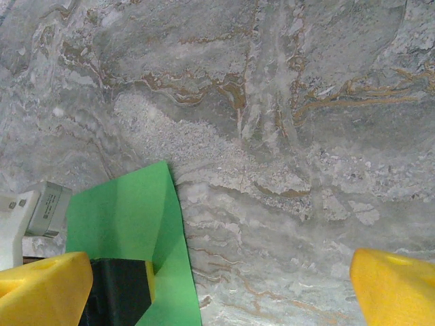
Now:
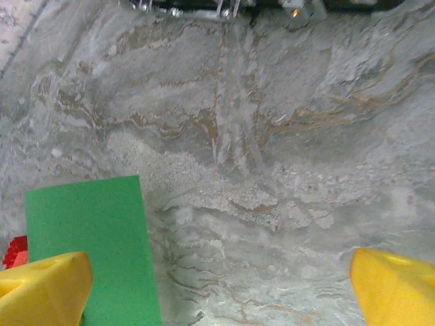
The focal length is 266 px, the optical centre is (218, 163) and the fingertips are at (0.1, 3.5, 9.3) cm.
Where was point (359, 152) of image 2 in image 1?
[424, 139]
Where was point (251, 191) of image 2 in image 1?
[280, 174]
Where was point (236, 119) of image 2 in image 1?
[270, 88]
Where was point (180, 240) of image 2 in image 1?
[191, 219]
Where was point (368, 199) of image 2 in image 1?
[427, 196]
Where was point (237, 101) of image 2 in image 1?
[273, 67]
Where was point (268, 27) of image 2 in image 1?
out of view
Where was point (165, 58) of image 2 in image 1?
[188, 11]
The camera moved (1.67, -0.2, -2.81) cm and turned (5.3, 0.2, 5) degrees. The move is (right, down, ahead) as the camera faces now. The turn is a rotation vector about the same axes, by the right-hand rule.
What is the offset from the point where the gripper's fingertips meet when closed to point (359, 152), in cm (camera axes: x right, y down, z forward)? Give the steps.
Match in image 1: (424, 139)
Lens distortion: small
With the camera's turn undone = (424, 139) rotated by (-5.3, -0.2, -5) degrees = (419, 146)
Disparity in x = 419 − 359 = 60 px
Pixels from centre = 419 − 218 = 201 px
Depth = (focal length × move right − pixels from centre × move ahead) / disparity = (266 × 1.67 − 201 × (-2.81)) / 60 = (444.22 − (-564.81)) / 60 = 1009.03 / 60 = 16.8 cm
Right of the camera = (x − centre x) × depth / focal length = (359 − 218) × 16.8 / 266 = 8.9 cm
Down from the camera = (y − centre y) × depth / focal length = (152 − 163) × 16.8 / 266 = -0.7 cm
Offset = (right, down, depth) − fingertips = (8.9, -0.7, 16.8) − (0.1, 3.5, 9.3) = (8.8, -4.2, 7.5) cm
Would the fingertips close on that exact spot? no
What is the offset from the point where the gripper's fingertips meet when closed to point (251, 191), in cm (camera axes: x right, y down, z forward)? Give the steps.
Match in image 1: (280, 174)
Lens distortion: small
With the camera's turn undone = (280, 174) rotated by (-5.3, -0.2, -5) degrees = (281, 193)
Disparity in x = 281 − 251 = 30 px
Pixels from centre = 281 − 218 = 63 px
Depth = (focal length × move right − pixels from centre × move ahead) / disparity = (266 × 1.67 − 63 × (-2.81)) / 30 = (444.22 − (-177.03)) / 30 = 621.25 / 30 = 20.7 cm
Right of the camera = (x − centre x) × depth / focal length = (251 − 218) × 20.7 / 266 = 2.6 cm
Down from the camera = (y − centre y) × depth / focal length = (191 − 163) × 20.7 / 266 = 2.2 cm
Offset = (right, down, depth) − fingertips = (2.6, 2.2, 20.7) − (0.1, 3.5, 9.3) = (2.5, -1.3, 11.4) cm
Would the fingertips close on that exact spot? no
